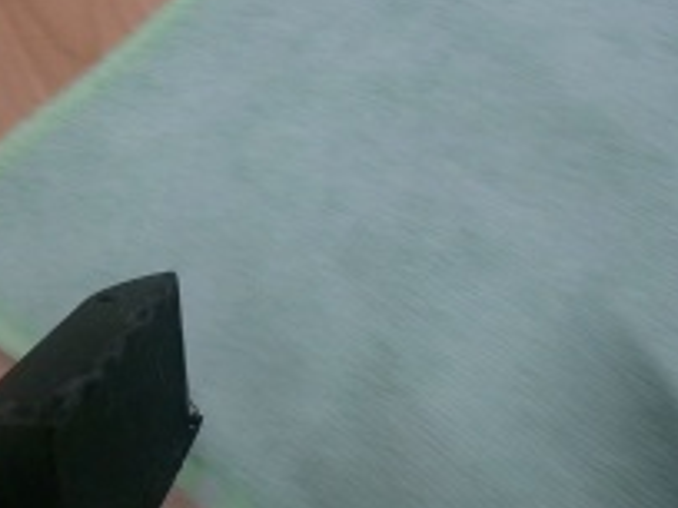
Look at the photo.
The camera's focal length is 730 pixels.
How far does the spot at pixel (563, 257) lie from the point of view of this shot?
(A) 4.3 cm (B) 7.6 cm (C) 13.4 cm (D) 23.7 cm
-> (C)
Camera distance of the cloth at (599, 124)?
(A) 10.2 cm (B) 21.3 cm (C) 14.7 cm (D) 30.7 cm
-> (C)
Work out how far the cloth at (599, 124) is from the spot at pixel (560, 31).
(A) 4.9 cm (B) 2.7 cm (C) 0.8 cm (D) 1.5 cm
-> (B)
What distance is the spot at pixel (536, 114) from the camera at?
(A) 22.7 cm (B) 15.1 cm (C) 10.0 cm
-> (B)
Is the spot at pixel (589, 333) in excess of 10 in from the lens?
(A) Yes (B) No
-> (B)
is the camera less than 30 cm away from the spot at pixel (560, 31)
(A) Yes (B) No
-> (A)
